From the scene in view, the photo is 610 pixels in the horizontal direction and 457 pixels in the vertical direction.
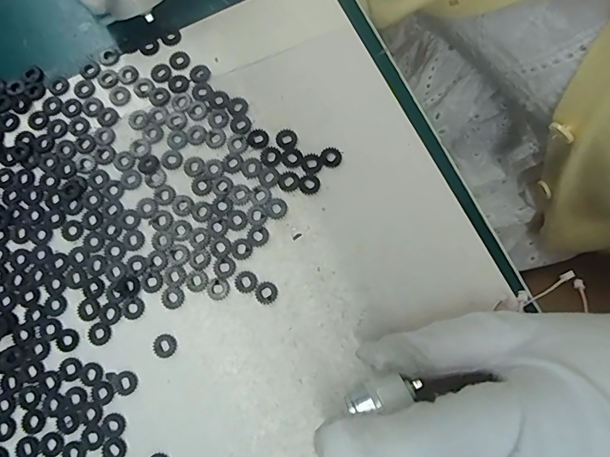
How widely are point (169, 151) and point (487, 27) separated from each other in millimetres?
165

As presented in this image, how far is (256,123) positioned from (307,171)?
0.121ft

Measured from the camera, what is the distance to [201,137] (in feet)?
0.73

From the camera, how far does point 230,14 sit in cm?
24.2

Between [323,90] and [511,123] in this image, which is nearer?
[323,90]

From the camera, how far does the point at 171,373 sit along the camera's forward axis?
0.657 ft

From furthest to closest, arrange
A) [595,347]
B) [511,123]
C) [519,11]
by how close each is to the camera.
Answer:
1. [511,123]
2. [519,11]
3. [595,347]

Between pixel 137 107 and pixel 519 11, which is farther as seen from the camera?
pixel 137 107

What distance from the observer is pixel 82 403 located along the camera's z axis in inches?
7.74

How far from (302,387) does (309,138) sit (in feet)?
0.40

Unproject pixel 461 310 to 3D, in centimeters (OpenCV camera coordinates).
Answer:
(7.2, 3.8, 20.4)

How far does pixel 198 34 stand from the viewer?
0.781ft

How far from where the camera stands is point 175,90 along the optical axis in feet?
0.75

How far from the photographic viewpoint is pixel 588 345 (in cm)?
16.0

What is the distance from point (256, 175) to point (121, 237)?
0.241 ft

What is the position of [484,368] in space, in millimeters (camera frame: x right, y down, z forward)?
(70, 55, 173)

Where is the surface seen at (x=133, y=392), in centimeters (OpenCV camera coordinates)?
(-7.9, 7.5, 19.8)

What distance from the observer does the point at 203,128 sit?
0.23m

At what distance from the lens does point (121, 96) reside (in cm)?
23.0

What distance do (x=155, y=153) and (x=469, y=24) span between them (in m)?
0.17

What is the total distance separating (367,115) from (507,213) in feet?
0.52

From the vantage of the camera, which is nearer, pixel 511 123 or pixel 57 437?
pixel 57 437

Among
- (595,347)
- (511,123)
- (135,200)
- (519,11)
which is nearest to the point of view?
(595,347)
